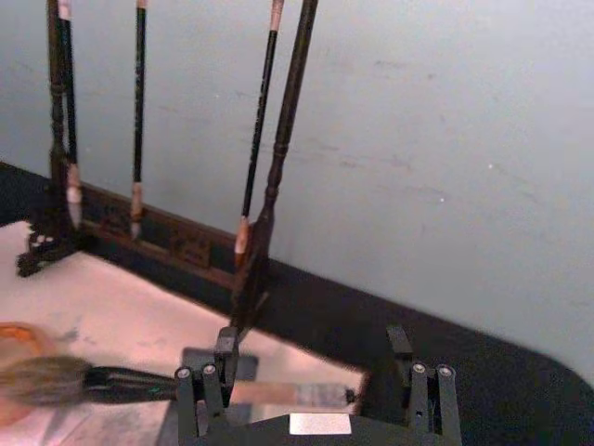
The distance from the camera to pixel (491, 23) is three hundred sixty-two millimetres.
Seen from the camera, the brush at (122, 381) lies at a depth of two hundred forty-five millimetres.
Pixel (145, 430) has a depth from the camera of two hundred seventy-eight millimetres.
